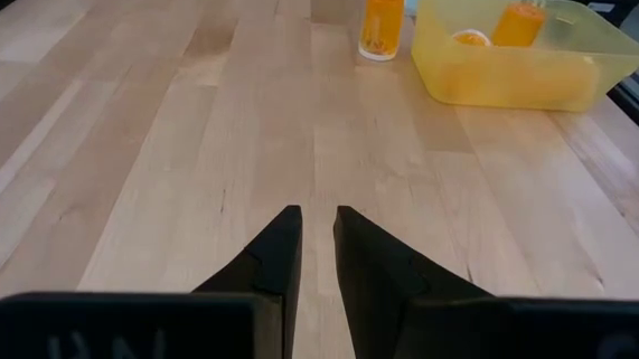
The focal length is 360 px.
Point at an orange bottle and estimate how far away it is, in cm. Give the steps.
Pixel: (520, 22)
Edge pixels: (500, 18), (536, 35)
Span in pixels = √((536 − 500)² + (35 − 18)²) = 40 px
Real span ≈ 4.2 cm
Distance = focal length × real span / span in pixels = 360 × 4.2 / 40 = 37.8 cm
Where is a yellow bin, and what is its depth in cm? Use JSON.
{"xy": [553, 75], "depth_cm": 33.3}
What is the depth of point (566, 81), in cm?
33.7
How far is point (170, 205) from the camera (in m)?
0.26
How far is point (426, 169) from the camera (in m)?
0.30
